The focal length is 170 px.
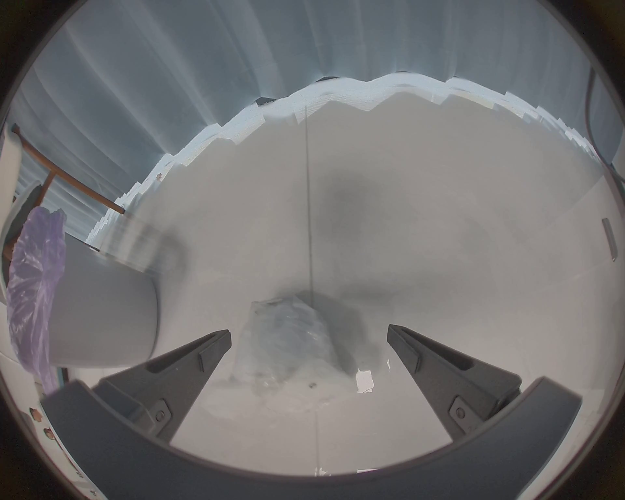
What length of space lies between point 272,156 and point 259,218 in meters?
0.14

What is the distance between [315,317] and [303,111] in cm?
41.3

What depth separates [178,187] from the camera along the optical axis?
35.5 cm

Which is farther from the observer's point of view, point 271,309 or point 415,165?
point 415,165

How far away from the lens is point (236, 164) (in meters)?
0.30

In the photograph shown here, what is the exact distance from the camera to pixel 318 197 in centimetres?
20.8

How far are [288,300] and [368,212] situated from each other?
127mm

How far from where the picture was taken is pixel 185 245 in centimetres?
25.1

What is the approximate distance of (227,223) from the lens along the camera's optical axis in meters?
0.24

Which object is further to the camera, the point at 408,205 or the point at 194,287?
the point at 194,287

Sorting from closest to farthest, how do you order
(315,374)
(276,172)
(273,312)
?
(315,374), (273,312), (276,172)

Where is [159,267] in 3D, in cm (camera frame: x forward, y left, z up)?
(25.5, 29.4, -3.3)

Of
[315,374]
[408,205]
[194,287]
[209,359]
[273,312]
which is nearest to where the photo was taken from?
[209,359]

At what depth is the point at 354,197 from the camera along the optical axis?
0.638 ft

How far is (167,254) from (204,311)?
16.7 centimetres

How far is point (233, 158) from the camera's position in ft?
1.03

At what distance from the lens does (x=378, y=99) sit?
0.891 feet

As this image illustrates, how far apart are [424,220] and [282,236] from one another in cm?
16.3

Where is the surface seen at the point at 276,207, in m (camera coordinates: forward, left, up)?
(0.220, 0.048, 0.057)

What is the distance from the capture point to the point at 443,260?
14.1 centimetres

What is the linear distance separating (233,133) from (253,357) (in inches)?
19.82

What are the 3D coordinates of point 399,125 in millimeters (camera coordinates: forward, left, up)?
(226, -149, 213)
